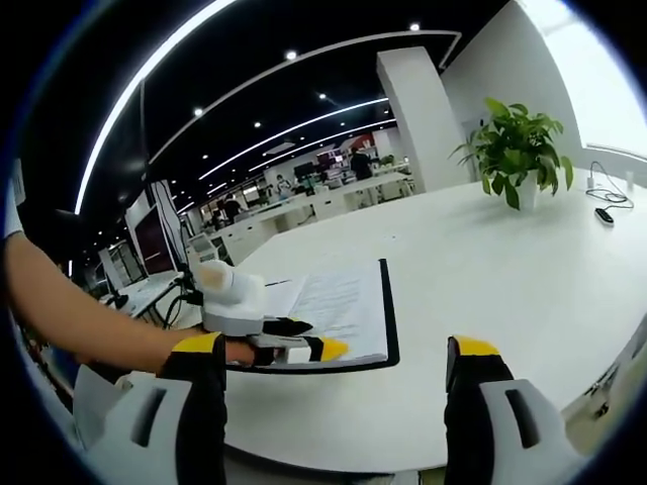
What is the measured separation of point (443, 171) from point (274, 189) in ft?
14.045

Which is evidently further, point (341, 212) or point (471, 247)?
point (341, 212)

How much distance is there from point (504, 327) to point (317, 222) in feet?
3.594

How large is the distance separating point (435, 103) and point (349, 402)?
311.3 cm

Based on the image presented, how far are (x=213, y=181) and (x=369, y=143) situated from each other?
447.4cm

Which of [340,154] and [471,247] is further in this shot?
[340,154]

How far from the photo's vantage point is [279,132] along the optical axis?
457.7cm

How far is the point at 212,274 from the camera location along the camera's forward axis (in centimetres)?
17.6

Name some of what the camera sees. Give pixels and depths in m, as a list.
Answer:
- folder (349, 304): 0.373 m

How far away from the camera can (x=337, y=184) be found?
4.307m

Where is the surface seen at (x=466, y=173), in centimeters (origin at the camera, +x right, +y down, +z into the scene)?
(184.5, -102.9, 239.5)

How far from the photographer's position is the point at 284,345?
8.76 inches

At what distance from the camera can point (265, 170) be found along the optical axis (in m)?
5.323

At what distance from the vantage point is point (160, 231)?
52.2cm

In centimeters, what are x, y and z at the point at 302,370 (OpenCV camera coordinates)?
(-4.3, 17.7, 27.1)

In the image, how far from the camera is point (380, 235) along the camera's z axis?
2.268 feet

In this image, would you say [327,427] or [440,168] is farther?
[440,168]

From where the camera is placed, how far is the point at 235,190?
17.294ft
